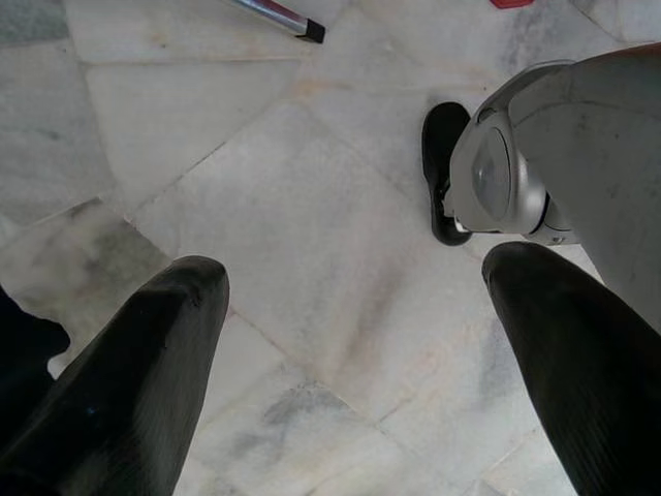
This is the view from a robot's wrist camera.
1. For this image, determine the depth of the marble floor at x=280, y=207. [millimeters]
602 millimeters, roughly.
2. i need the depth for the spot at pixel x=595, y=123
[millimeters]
164 millimeters.
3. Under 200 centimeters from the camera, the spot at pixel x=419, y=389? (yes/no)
yes
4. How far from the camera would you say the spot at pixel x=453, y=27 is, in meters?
The spot at pixel x=453, y=27 sits about 0.535 meters away.
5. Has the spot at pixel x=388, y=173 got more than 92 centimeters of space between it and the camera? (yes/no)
no
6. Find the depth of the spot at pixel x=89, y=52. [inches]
That's 22.6 inches.
